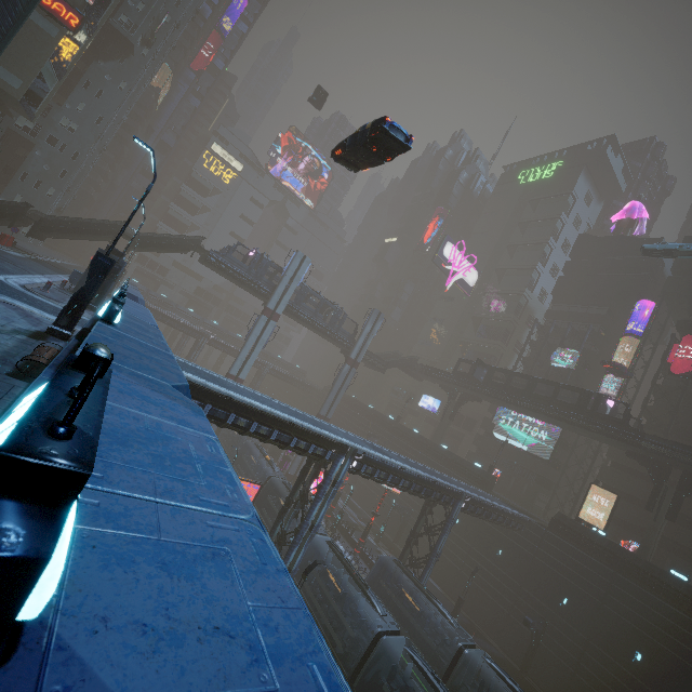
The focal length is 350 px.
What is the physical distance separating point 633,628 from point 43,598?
138 ft

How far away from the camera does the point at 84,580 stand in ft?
3.44

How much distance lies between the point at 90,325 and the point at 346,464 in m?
18.1

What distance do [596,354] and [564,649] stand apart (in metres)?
38.6

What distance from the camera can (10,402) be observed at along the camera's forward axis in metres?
5.90

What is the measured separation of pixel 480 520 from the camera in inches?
1566

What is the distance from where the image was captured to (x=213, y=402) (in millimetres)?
17359

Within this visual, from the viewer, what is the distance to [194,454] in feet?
7.75

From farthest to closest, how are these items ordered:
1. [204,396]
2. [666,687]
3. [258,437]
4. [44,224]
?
[44,224]
[666,687]
[258,437]
[204,396]

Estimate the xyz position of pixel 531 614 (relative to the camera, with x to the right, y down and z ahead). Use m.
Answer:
(17.50, 25.36, 32.66)

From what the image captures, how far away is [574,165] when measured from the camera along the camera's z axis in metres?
72.8

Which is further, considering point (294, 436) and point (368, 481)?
point (368, 481)

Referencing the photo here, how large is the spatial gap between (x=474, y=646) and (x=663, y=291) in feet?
164

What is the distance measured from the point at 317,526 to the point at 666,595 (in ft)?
96.2

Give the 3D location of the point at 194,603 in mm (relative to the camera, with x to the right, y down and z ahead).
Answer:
(-514, 873, 1171)

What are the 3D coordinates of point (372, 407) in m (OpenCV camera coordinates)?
(4.97, 11.45, 64.88)

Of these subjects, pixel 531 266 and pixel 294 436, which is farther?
pixel 531 266

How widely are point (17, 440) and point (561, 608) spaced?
144ft

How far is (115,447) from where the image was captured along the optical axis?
1.91 m

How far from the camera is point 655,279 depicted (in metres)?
50.7

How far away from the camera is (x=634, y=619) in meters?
27.9

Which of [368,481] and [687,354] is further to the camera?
[368,481]

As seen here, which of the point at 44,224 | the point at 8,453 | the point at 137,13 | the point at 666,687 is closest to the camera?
the point at 8,453
